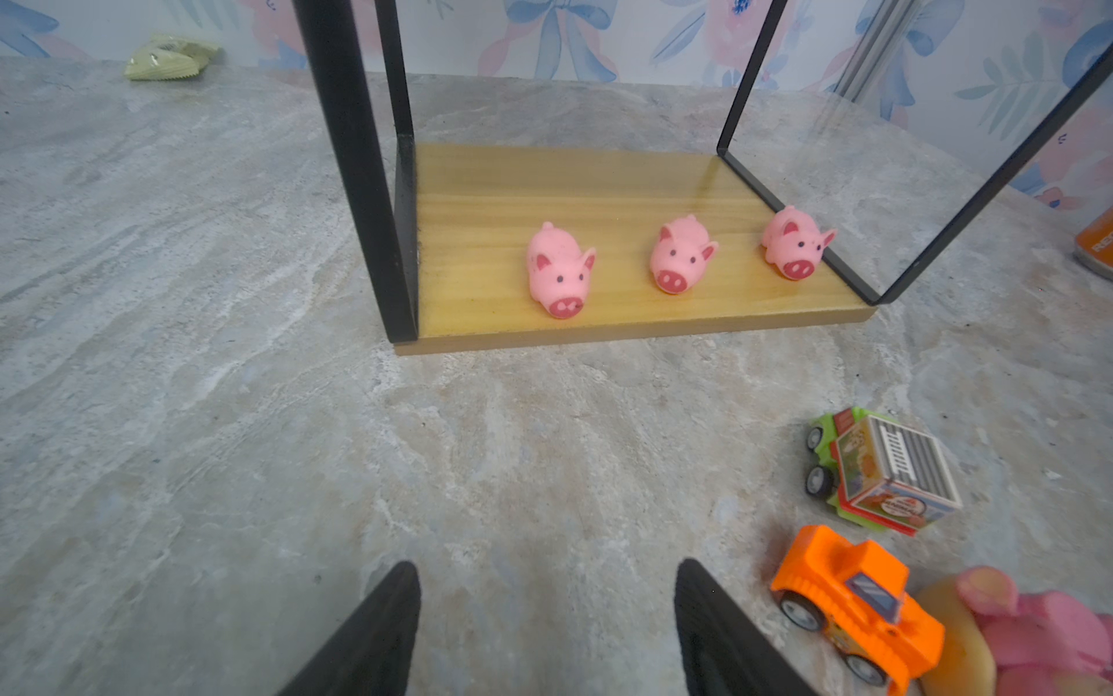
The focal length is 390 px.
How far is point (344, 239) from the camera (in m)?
0.241
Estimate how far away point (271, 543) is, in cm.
13.5
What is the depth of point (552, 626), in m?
0.129
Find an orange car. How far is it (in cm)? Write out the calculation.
Pixel: (836, 583)
Opposite edges: (832, 641), (899, 561)
Size in the image = sqrt((899 - 832)**2 + (641 - 561)**2) = 104 px
Physical size ~ 3.3 cm
Depth = focal length * physical size / size in the image = 390 * 3.3 / 104 = 12.4 cm
